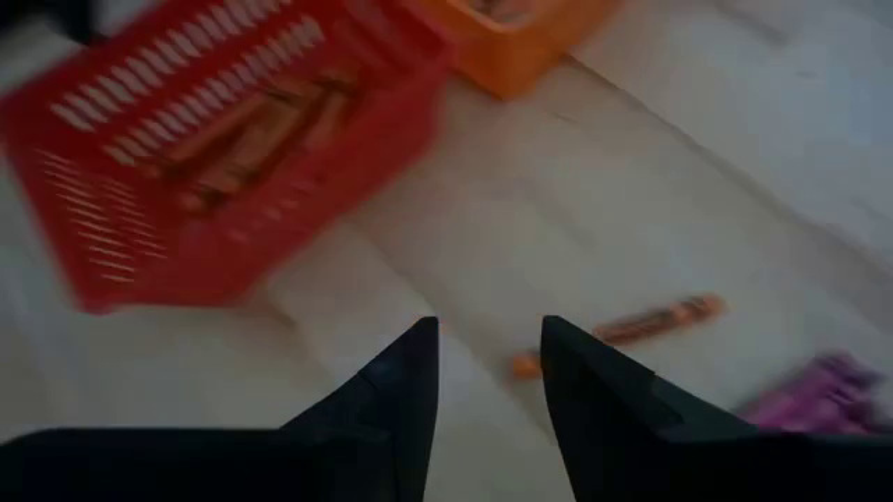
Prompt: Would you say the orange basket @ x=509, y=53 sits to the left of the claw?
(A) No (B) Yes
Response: A

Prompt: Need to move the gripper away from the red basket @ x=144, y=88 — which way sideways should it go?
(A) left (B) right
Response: B

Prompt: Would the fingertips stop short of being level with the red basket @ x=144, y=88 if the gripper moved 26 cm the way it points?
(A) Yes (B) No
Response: B

